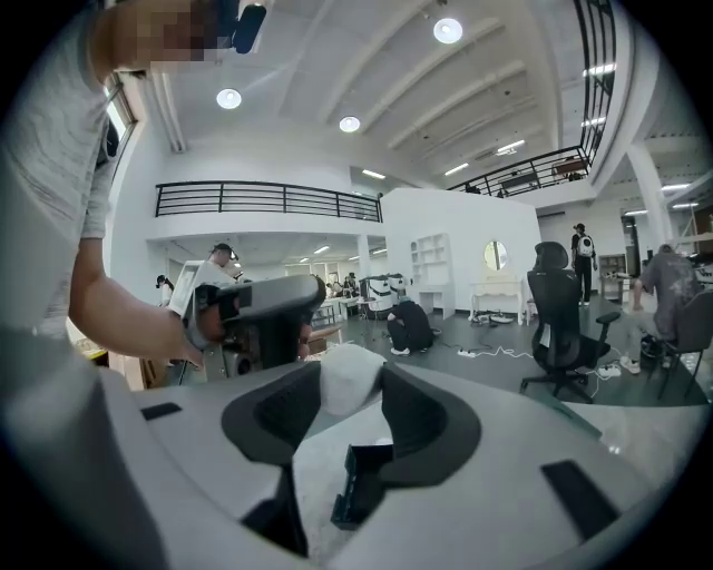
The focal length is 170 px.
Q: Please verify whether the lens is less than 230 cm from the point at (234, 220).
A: no
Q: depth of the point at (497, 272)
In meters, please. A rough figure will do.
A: Close to 2.70 m.
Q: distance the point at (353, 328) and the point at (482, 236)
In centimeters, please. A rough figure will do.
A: About 336 cm apart.
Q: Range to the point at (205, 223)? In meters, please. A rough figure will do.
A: The depth is 2.76 m.
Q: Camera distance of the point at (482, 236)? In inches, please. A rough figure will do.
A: Close to 114 in.
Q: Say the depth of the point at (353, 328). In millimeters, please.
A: The camera is 3569 mm from the point at (353, 328).
